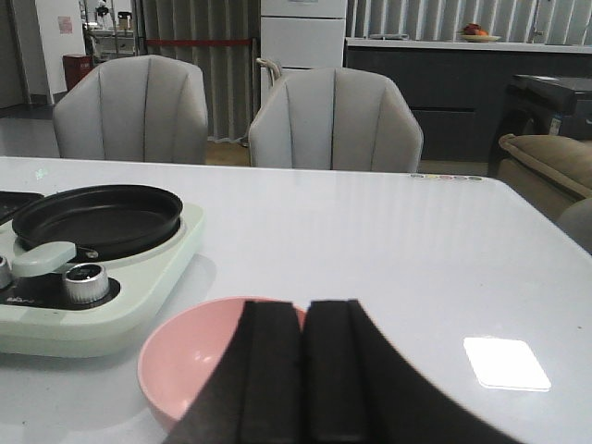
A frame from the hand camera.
distance camera to the pink bowl near (195, 365):
35 cm
depth at the spot at (194, 116):
135 cm
depth reading for the spot at (248, 376):
8 cm
farther target (the spot at (278, 105), the spot at (225, 339)):
the spot at (278, 105)
the spot at (519, 144) range from camera:
159 cm
distance the pink bowl near (195, 365) to the spot at (194, 116):
110 cm
depth reading for the spot at (471, 203):
78 cm
